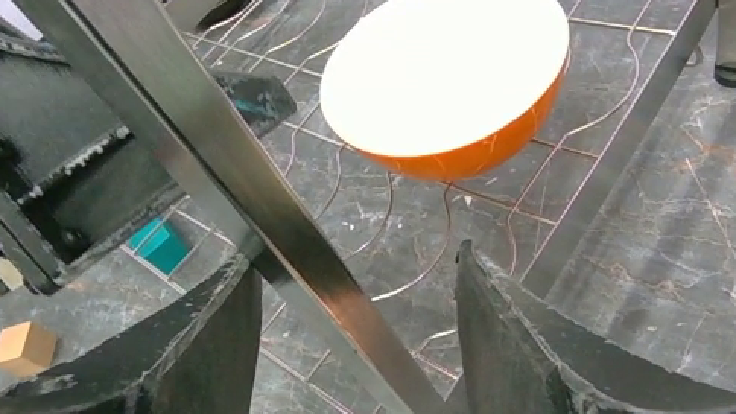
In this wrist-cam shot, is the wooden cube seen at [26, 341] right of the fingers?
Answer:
No
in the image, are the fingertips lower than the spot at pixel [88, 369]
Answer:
No
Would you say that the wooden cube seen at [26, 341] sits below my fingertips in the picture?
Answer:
Yes
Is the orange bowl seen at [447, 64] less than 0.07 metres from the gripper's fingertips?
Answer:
No
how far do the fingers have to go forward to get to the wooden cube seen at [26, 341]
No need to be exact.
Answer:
About 10 centimetres
